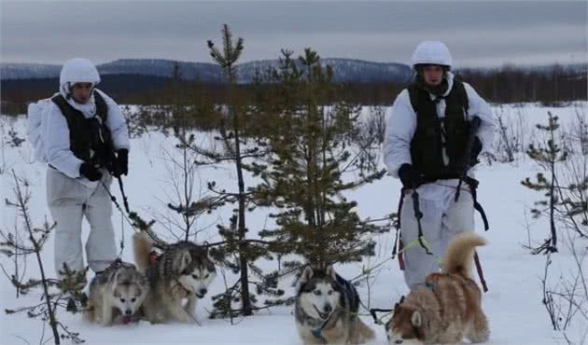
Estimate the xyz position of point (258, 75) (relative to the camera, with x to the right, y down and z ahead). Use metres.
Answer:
(-0.37, -0.99, 7.59)

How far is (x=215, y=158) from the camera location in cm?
750

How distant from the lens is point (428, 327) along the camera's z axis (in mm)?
5098

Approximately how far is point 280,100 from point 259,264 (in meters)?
3.36

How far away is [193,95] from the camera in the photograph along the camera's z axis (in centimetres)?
758

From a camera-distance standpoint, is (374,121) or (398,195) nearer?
(398,195)

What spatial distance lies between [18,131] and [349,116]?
20.4m

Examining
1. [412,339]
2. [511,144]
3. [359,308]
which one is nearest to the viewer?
[412,339]

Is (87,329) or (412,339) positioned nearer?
(412,339)

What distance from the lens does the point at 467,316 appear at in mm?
5371

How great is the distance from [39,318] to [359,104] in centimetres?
902

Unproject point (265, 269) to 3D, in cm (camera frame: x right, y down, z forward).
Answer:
(-36, 124, 956)

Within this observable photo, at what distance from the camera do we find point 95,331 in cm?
660

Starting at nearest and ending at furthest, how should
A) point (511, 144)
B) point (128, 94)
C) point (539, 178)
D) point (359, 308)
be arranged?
1. point (359, 308)
2. point (539, 178)
3. point (511, 144)
4. point (128, 94)

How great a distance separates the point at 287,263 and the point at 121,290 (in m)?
1.70

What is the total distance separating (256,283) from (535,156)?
4.23 metres

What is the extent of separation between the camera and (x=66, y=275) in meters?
5.67

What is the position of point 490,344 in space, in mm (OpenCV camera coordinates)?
(1430, 1253, 5438)

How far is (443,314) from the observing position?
5191mm

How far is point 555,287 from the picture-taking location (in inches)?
289

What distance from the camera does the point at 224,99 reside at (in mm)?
7430

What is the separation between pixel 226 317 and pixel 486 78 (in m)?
39.8

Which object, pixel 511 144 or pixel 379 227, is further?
pixel 511 144
